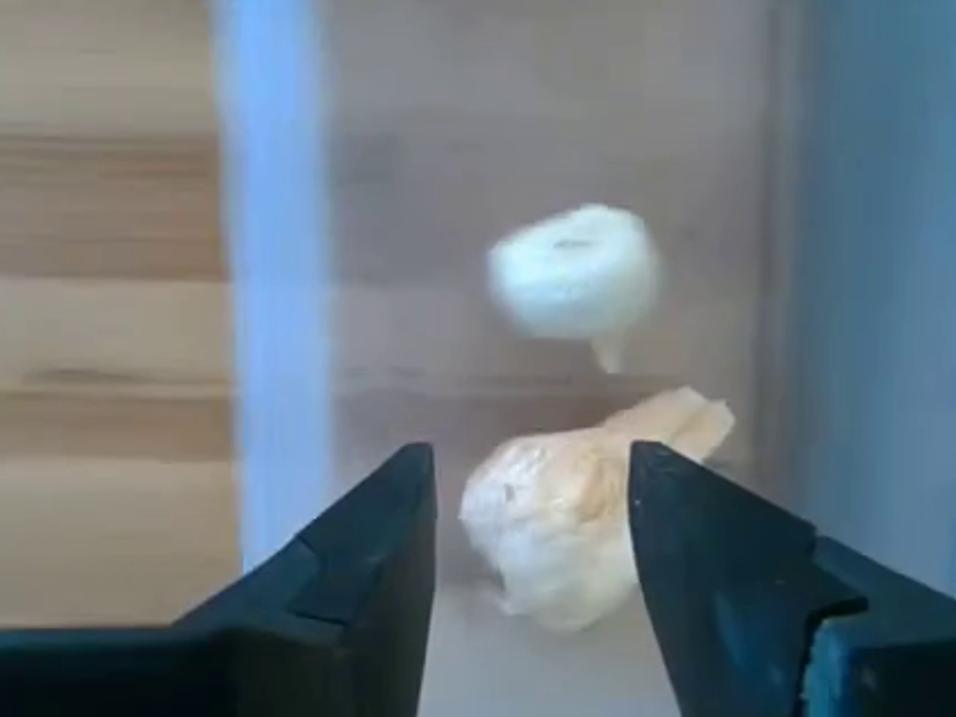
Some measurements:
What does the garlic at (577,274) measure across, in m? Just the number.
0.042

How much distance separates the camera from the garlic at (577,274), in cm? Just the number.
17.7

